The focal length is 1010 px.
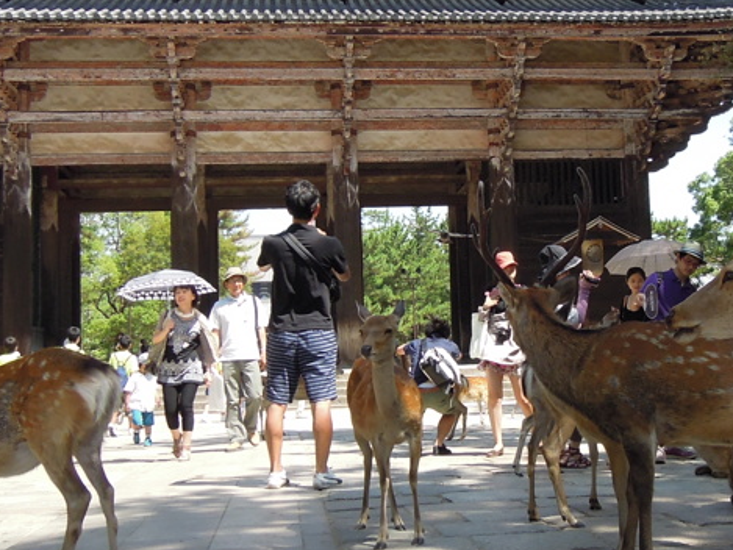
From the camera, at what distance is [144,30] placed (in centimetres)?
1417

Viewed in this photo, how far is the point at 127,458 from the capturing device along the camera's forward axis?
33.8ft

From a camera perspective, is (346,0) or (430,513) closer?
(430,513)

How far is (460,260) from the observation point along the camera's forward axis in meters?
17.3

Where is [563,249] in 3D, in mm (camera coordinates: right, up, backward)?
(1185, 157, -6036)

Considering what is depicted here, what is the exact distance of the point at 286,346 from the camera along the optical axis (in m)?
6.75

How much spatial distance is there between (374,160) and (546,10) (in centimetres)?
353

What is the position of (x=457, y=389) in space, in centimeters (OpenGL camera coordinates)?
(82, -102, -909)

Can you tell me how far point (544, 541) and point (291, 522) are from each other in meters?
1.54

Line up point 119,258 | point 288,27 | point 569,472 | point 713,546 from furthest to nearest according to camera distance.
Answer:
1. point 119,258
2. point 288,27
3. point 569,472
4. point 713,546

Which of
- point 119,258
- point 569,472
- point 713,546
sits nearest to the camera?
point 713,546

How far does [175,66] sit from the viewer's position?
14.9 meters

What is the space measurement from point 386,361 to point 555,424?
45.4 inches

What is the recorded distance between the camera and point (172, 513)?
6.44 m

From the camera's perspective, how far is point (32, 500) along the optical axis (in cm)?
729

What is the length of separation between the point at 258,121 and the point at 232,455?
274 inches

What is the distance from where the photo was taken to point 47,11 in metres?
13.9

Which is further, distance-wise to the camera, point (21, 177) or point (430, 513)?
point (21, 177)

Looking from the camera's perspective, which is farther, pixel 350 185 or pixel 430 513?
pixel 350 185

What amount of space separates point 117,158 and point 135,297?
216 cm

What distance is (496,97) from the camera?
1574 centimetres

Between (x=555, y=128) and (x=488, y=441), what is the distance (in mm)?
7040

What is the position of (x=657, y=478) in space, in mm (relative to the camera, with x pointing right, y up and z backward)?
(2219, -1550, -7700)
